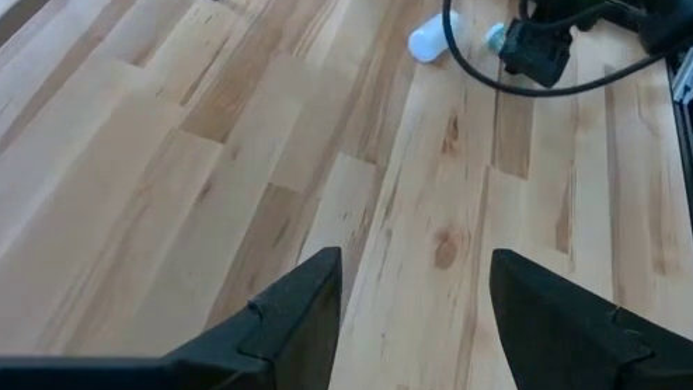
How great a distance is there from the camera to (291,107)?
15.94 inches

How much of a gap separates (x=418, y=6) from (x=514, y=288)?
0.482 metres

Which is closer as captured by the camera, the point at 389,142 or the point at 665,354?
the point at 665,354

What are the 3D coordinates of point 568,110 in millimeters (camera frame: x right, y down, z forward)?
(243, -93, 477)

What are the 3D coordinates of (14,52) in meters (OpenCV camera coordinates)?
(-0.262, -0.113, 0.379)

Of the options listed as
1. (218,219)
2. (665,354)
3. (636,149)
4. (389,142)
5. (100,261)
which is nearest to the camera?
(665,354)

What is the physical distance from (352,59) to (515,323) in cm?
39.4

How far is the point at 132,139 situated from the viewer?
361mm

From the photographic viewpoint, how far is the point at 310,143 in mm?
391

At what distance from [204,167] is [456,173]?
8.42 inches

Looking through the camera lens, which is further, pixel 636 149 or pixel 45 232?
pixel 636 149

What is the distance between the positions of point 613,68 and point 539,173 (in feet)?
0.727

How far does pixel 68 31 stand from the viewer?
0.398 m

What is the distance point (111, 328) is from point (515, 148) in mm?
366

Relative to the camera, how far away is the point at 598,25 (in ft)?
1.849

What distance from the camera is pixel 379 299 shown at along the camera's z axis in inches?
13.23

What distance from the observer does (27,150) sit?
341mm

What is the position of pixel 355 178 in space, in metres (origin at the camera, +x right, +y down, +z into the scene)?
(0.009, -0.014, 0.382)

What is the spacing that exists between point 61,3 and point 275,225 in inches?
10.96

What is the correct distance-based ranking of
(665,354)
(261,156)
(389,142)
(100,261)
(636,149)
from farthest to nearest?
(636,149)
(389,142)
(261,156)
(100,261)
(665,354)

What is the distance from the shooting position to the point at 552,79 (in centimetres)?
40.6

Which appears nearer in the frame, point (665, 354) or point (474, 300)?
point (665, 354)

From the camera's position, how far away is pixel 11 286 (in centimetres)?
29.7
